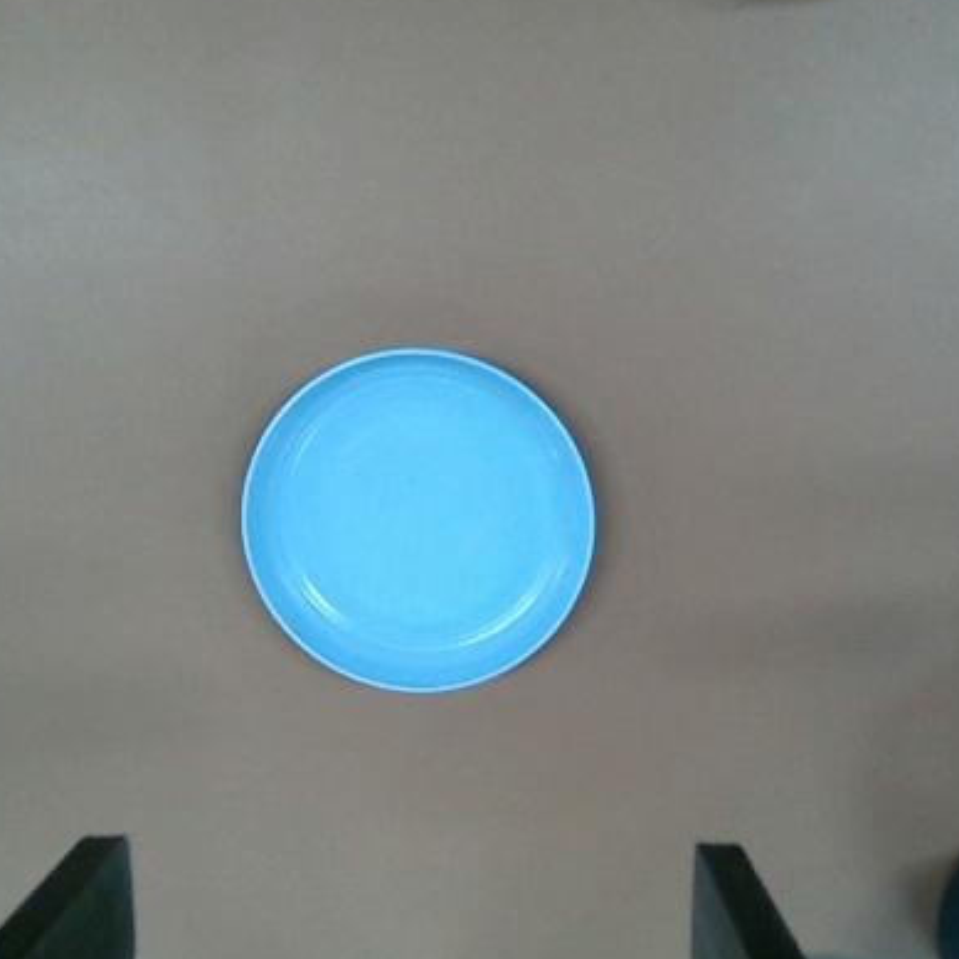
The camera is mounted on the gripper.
Prompt: will need to grip the blue plate at (420,521), how wide is it
Report lengths in centimetres.
Response: approximately 20.1 cm

